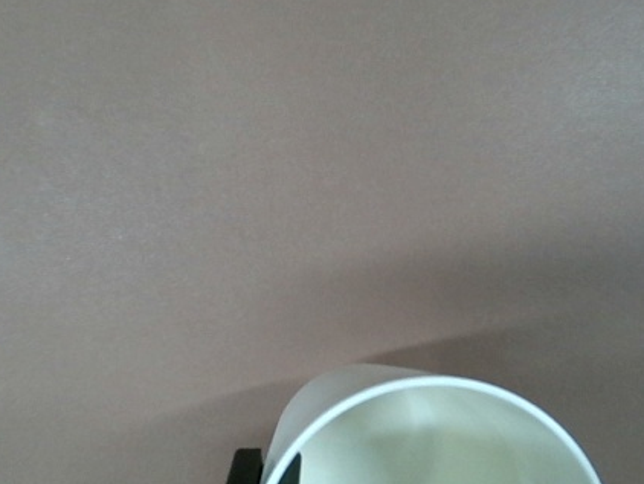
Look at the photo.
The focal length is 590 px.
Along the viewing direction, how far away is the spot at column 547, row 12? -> Maybe 9.1 in.
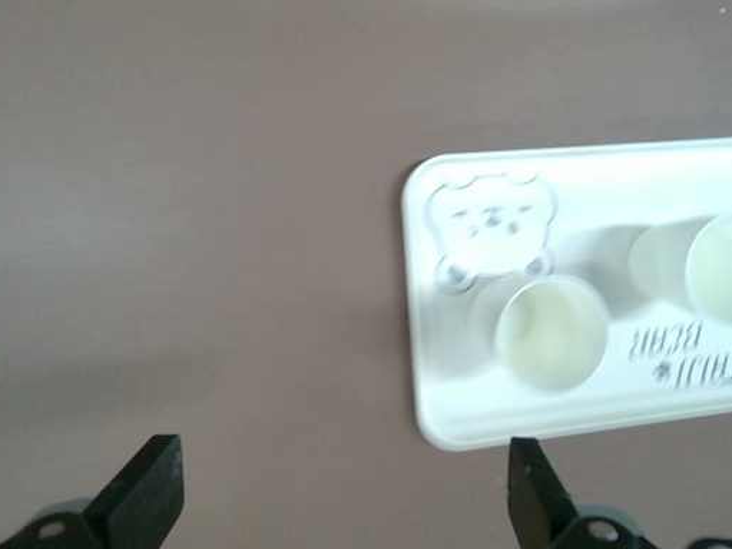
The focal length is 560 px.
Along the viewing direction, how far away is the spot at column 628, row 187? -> Maybe 16.9 in.
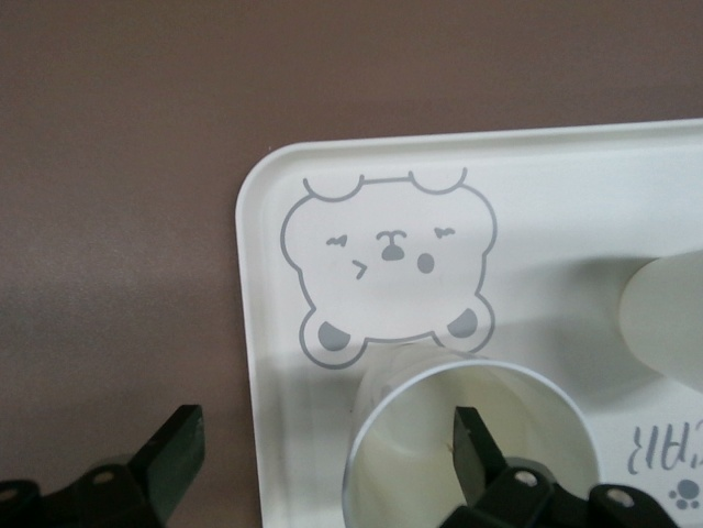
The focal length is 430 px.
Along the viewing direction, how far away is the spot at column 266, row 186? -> Maybe 7.7 in.
